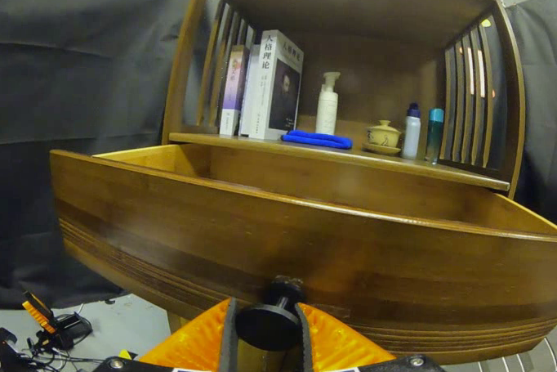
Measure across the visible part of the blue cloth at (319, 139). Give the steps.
Physical size ≈ 13.9 cm
Edges: (285, 134), (352, 144)
Size in the image = √((352 - 285)² + (144 - 134)²) = 68 px
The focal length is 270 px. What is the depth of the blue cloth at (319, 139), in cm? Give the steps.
Depth = focal length × physical size / size in the image = 270 × 13.9 / 68 = 55.2 cm
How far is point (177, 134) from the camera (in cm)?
41.1
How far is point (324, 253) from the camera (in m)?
0.14
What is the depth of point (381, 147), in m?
0.52
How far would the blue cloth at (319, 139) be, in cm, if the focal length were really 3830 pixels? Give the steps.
Depth = focal length × physical size / size in the image = 3830 × 13.9 / 68 = 782.9 cm
